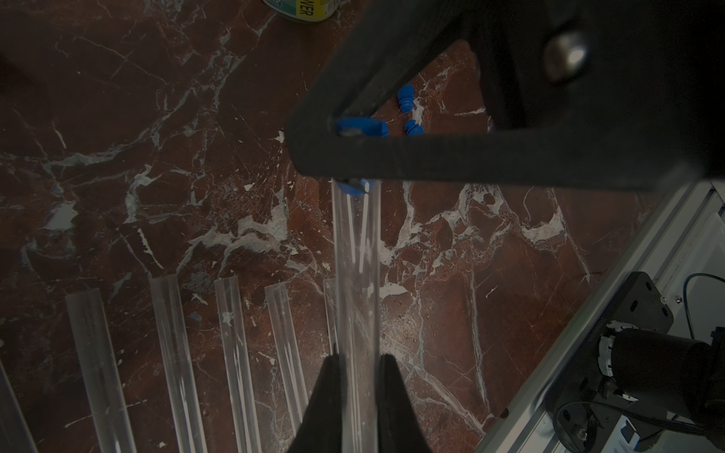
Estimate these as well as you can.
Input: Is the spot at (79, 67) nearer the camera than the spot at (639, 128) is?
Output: No
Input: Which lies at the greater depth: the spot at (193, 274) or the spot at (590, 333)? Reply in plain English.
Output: Between the spot at (590, 333) and the spot at (193, 274), the one that lies farther from the camera is the spot at (590, 333).
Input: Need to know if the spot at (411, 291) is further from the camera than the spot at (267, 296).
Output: Yes
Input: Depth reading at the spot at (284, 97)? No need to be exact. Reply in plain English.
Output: The spot at (284, 97) appears at a camera distance of 224 mm.
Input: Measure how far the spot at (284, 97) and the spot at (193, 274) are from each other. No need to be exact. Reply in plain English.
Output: A straight line from the spot at (284, 97) to the spot at (193, 274) would be 154 mm long.
